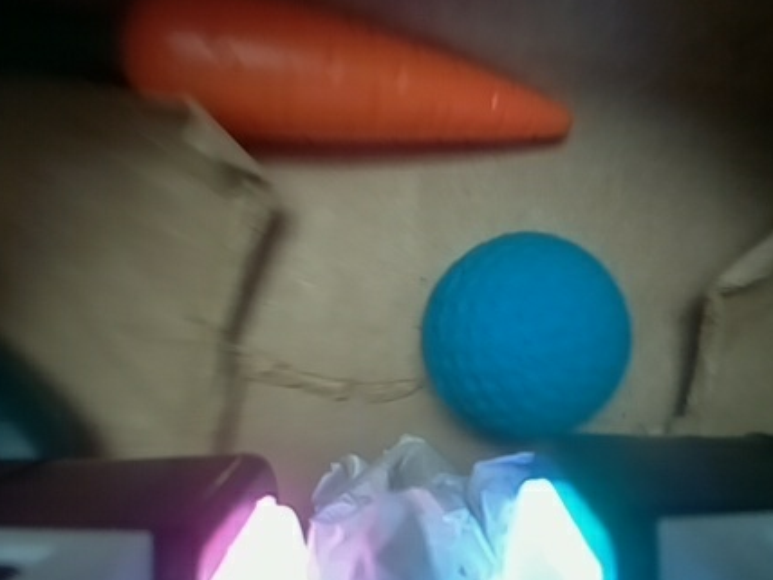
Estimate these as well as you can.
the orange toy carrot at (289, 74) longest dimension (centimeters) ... 8.3
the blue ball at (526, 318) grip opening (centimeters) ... 3.7
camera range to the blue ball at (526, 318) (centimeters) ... 10.2
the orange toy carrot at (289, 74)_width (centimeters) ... 2.6
